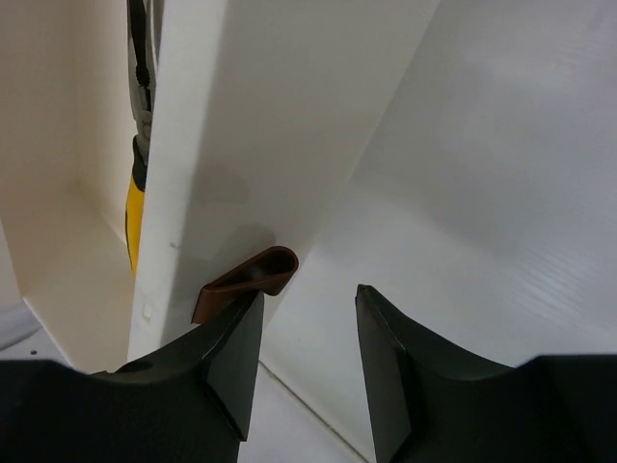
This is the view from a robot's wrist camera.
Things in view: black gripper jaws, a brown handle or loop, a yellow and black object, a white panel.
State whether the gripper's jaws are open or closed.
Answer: The gripper's jaws are open, with a gap between them.
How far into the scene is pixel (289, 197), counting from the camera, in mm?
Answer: 129
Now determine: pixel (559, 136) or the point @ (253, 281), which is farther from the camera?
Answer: pixel (559, 136)
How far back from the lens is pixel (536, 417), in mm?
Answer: 37
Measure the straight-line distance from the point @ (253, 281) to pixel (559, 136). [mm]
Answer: 195
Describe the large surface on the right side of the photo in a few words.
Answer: Smooth, plain, pale grey surface
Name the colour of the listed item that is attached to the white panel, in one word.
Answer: Brown
